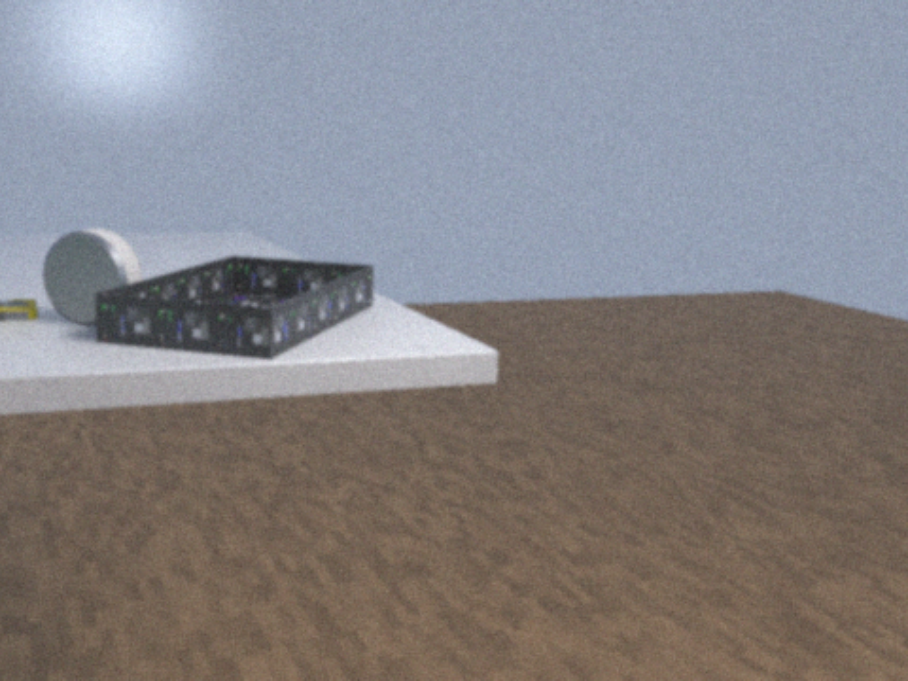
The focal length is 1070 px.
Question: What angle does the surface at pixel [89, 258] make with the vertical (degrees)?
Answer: 0°

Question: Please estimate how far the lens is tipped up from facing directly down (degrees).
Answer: 78°

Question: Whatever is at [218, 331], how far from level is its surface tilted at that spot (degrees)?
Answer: 90°

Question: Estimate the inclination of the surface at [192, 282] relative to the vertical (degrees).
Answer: 0°

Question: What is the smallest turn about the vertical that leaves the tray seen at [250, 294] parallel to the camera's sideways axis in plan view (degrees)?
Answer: 77°

